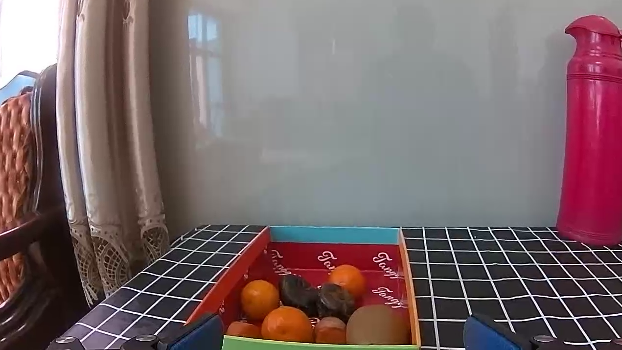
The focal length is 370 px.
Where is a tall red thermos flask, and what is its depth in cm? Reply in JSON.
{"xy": [602, 153], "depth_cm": 47.6}
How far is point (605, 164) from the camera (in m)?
0.478
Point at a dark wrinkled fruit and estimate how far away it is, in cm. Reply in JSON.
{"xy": [335, 301], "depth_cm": 33.7}
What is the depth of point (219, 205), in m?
0.707
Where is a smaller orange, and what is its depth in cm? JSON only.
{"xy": [287, 323], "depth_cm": 28.5}
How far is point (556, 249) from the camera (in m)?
0.502
